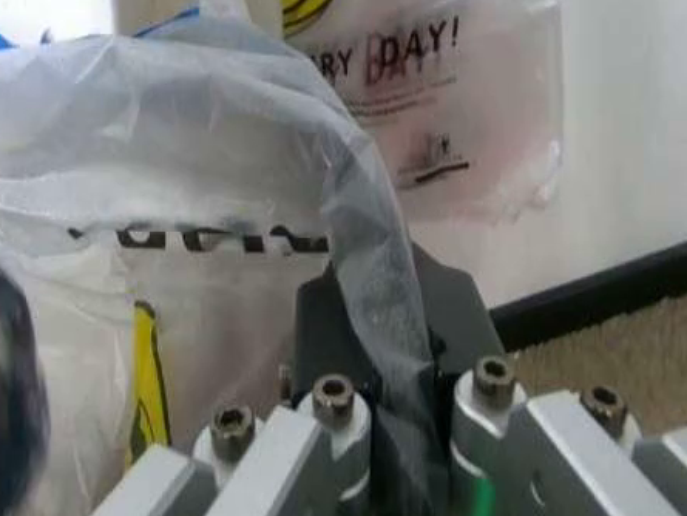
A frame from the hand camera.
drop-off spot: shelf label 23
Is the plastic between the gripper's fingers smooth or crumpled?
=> Crumpled.
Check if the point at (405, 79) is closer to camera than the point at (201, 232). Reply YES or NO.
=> NO
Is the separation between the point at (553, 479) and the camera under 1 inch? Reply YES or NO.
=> NO
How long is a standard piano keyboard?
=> A standard 88-key piano keyboard is about 1.2 meters long.
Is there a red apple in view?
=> No, there isn't.
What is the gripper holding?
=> It is holding a strip of thin, translucent plastic.
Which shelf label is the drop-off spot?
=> The drop-off spot is shelf label 23.
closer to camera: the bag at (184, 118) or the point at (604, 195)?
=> the bag at (184, 118)
